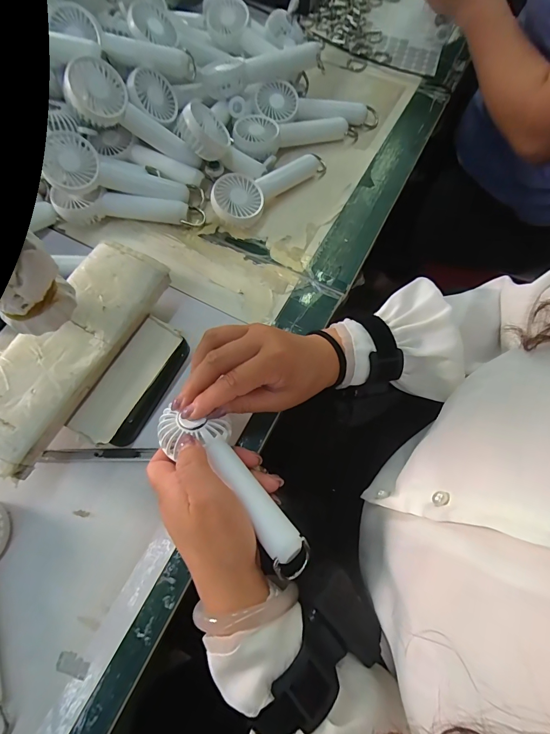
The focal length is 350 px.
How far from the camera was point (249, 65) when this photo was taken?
1.448 feet

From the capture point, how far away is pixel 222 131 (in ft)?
1.355

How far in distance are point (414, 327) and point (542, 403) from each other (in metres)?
0.140

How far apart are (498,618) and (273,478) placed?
15.3 cm

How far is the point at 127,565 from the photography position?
28.6cm

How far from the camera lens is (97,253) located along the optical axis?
33.2 centimetres

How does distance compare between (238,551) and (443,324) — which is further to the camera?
(443,324)

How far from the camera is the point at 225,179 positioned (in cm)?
39.1

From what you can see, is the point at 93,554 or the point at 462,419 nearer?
the point at 462,419

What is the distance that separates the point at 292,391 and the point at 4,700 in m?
0.298

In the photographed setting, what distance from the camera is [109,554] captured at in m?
0.289

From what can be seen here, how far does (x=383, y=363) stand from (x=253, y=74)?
405mm

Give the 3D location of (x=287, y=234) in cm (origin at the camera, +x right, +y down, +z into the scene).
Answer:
(1.4, -15.4, 41.2)

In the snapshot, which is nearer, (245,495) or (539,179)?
(245,495)

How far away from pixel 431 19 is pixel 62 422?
74.5cm

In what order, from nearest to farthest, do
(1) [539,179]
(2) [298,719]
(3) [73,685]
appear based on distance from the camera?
(2) [298,719] < (3) [73,685] < (1) [539,179]

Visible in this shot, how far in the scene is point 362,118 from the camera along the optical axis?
1.571 ft

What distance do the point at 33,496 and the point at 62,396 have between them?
0.098m

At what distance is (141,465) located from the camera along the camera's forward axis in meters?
0.312

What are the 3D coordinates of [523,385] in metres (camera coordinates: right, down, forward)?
(0.147, 0.011, 0.209)

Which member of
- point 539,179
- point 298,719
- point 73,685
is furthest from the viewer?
point 539,179

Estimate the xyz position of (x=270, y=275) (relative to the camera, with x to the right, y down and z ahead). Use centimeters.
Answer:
(-0.5, -10.1, 39.1)

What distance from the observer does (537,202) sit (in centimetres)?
56.0
